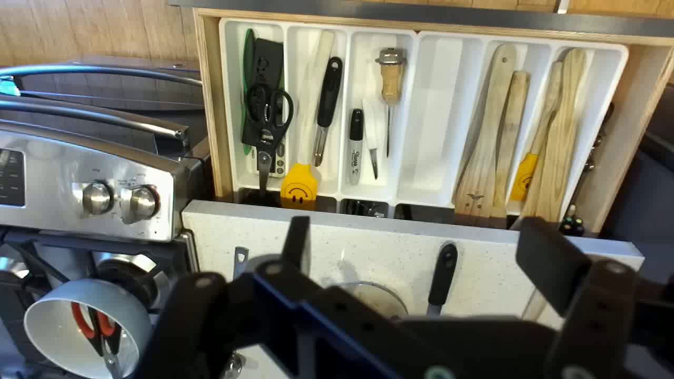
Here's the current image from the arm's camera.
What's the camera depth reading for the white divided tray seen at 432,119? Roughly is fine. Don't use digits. Sixty-four centimetres.
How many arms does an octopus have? Eight arms
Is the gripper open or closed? It is open.
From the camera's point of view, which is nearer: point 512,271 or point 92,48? Point 512,271.
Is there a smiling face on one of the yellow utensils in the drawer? Yes, one yellow utensil has a smiley face on it.
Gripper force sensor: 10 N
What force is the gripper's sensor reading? 10 N
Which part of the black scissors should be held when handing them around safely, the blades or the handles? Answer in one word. Blades
